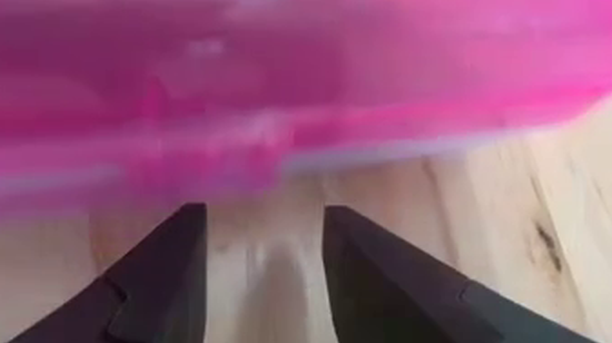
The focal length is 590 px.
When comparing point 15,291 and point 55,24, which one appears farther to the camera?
point 15,291

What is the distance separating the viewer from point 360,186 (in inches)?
5.47

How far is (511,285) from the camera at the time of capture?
143 millimetres

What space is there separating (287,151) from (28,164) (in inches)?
1.40

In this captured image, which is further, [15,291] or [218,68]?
[15,291]

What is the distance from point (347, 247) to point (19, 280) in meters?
0.065

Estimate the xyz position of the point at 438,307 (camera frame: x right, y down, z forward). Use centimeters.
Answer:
(1.5, 1.5, 7.2)

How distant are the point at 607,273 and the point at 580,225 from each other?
12 mm

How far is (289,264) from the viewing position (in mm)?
129

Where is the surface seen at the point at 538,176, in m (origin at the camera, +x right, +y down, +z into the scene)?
(0.056, 0.001, 0.155)

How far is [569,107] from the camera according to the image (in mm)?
100

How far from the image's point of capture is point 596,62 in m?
0.092

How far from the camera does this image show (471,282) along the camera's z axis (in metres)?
0.079

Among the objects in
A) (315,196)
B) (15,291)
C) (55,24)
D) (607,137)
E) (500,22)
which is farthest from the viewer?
(607,137)

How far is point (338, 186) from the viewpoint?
0.450ft

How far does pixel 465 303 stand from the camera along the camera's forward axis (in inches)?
2.88

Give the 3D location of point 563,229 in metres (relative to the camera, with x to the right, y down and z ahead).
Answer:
(0.060, 0.013, 0.152)

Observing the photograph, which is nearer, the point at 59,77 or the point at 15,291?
the point at 59,77

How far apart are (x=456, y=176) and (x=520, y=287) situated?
2.8cm

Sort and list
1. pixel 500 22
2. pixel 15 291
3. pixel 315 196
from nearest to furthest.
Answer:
pixel 500 22, pixel 15 291, pixel 315 196

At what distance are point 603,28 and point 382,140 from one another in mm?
33

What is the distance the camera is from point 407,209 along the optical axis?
0.142 m
